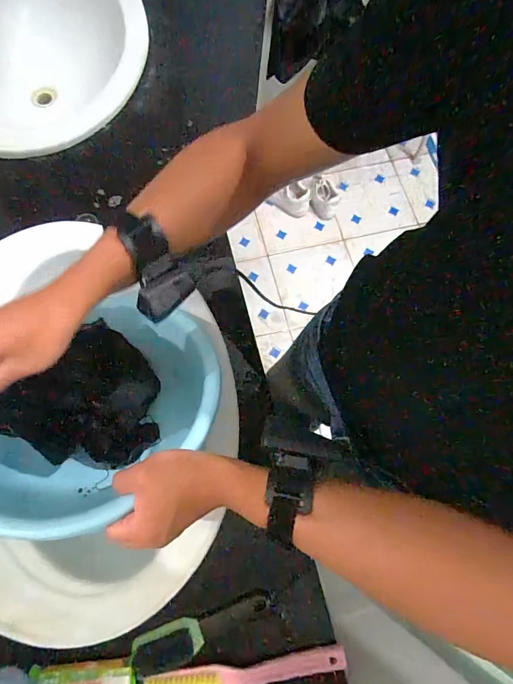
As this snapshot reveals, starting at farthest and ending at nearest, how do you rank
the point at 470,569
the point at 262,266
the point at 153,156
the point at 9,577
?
1. the point at 262,266
2. the point at 153,156
3. the point at 9,577
4. the point at 470,569

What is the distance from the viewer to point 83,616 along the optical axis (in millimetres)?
426

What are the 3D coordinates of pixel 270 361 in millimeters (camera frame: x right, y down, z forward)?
(13, 56, 1362)

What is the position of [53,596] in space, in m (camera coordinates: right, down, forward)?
(-0.248, 0.296, 0.426)

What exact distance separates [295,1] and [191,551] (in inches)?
53.54

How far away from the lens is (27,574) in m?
0.425

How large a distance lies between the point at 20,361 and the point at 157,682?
389mm

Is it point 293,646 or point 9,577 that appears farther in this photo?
point 293,646

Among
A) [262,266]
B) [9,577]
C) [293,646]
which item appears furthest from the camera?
[262,266]

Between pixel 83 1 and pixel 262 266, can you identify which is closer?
pixel 83 1

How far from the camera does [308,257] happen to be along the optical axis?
58.40 inches

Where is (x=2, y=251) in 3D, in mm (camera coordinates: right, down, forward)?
(-405, -144, 518)

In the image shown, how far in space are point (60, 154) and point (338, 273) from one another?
111.1 centimetres

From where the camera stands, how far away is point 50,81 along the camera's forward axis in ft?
2.460

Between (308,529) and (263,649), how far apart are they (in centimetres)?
25.8

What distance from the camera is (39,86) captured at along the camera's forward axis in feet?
2.406

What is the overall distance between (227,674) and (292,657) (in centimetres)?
7.6

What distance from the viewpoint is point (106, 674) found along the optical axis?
0.413 m

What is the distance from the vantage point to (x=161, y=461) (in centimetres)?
33.7

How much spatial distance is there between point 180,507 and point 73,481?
222 millimetres

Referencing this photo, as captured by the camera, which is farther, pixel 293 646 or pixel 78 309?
pixel 293 646

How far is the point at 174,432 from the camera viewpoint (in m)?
0.523

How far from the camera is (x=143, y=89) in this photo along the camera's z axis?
0.650 metres
